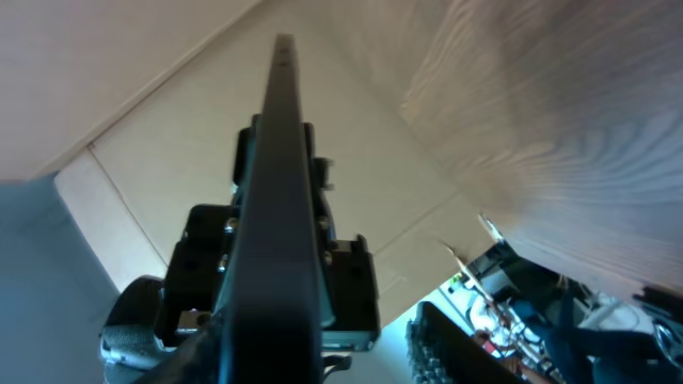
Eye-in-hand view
- If I'm looking through this camera, how far away is the surface at (79, 282)? Give it in centimetres.
- ~286.5 cm
- Where along the depth axis is the surface at (520, 187), counting from the camera? Give it in centimetres.
- ~48.3 cm
- Say how much deeper the surface at (466, 96) sits than the surface at (369, 296). Give it in centimetres.
- ~26.2 cm
- i need the depth for the surface at (46, 312)
Give it in centimetres.
- ~259.3 cm
- Is the surface at (270, 129) nearer to the point the photo was taken from than the surface at (522, 85)?
- yes
